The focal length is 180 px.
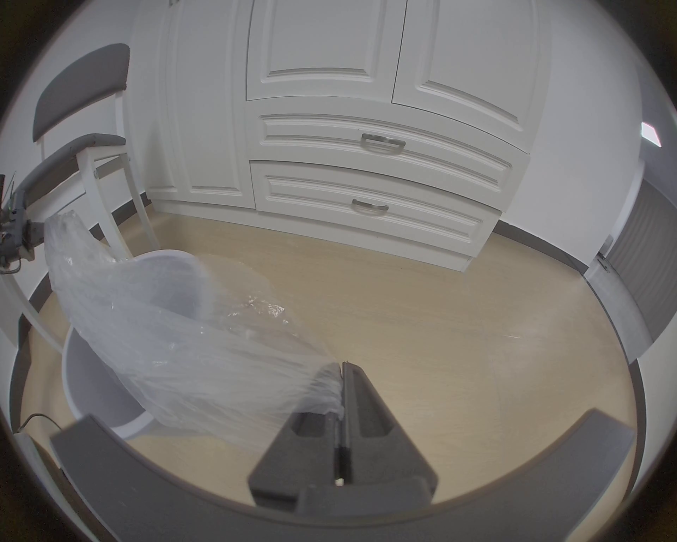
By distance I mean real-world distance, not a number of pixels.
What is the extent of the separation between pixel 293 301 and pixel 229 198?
1.620 feet

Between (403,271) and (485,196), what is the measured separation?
0.337 meters

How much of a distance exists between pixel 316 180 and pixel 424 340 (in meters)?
0.522

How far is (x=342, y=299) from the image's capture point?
0.472 metres

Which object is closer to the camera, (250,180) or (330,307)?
(330,307)

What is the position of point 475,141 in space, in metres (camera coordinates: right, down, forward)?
(0.338, -0.319, 0.325)

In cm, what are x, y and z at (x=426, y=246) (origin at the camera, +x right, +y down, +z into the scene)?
(29.3, -8.3, 57.2)

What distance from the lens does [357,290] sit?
1.635ft

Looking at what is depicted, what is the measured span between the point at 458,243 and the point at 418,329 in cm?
31.8

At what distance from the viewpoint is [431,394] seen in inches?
12.01

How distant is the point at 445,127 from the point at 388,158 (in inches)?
6.49

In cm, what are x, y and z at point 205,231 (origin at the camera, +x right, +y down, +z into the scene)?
(-55.0, -16.5, 64.4)

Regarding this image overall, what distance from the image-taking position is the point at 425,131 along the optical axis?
34.8 centimetres

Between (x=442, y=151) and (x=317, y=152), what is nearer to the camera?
(x=442, y=151)

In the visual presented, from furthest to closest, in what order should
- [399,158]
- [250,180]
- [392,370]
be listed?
[250,180], [399,158], [392,370]

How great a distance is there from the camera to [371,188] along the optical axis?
0.486m

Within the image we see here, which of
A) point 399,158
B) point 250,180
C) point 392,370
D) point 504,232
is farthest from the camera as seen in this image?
point 504,232

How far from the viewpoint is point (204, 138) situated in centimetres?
45.4

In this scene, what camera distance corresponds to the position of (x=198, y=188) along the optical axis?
0.600m

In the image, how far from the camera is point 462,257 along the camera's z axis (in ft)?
1.836

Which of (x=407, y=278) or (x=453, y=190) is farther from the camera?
(x=407, y=278)

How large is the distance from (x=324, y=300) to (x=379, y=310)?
0.144 metres

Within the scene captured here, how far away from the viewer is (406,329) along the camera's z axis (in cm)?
42.0
